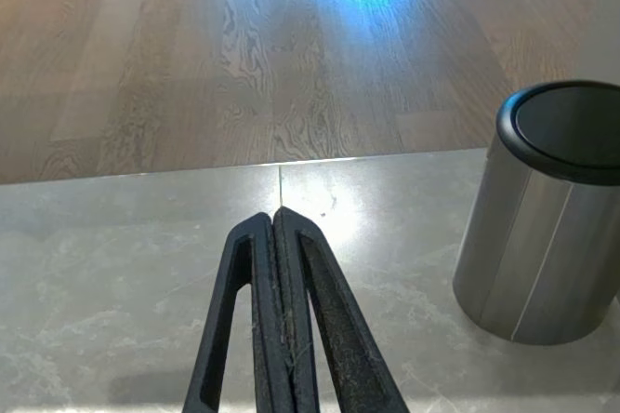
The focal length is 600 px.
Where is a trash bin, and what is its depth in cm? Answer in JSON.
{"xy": [588, 144], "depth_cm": 68.6}
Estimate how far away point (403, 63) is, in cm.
132.7
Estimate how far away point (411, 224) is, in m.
1.007
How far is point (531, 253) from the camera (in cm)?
74.3
